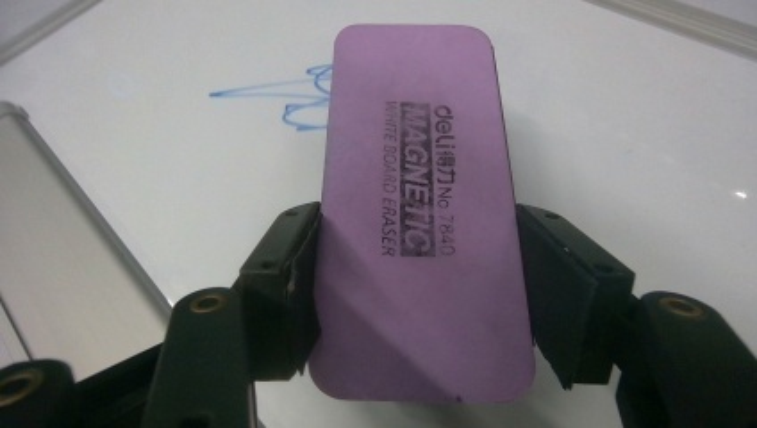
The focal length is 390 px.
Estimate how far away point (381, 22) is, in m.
0.205
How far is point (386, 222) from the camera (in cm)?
9.3
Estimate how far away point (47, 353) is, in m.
0.148
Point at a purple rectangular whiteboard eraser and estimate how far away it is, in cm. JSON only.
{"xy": [424, 341], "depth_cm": 8.4}
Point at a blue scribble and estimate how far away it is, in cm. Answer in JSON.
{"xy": [307, 100], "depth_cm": 18.8}
